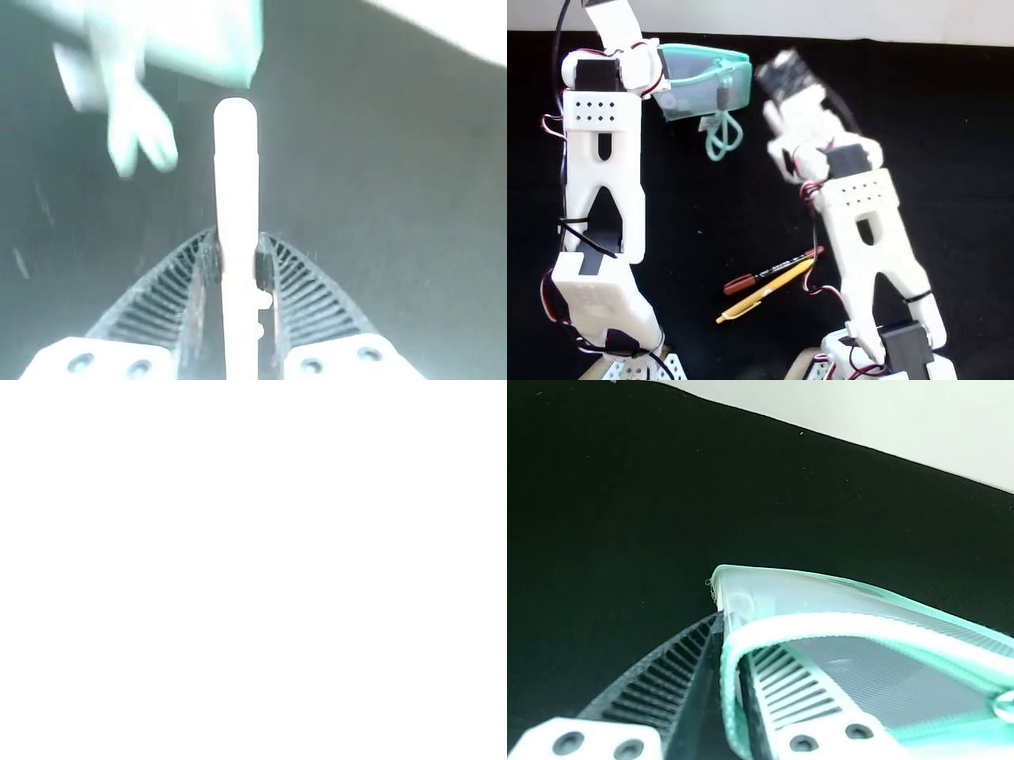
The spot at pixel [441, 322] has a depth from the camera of 0.28 m.
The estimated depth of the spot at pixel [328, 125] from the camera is 0.30 m.
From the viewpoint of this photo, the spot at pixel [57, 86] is 0.27 m away.
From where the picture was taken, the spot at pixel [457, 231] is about 0.30 m away.
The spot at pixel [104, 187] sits 0.26 m from the camera.
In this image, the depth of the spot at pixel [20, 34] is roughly 0.27 m.
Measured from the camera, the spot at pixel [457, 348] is 0.27 m away.
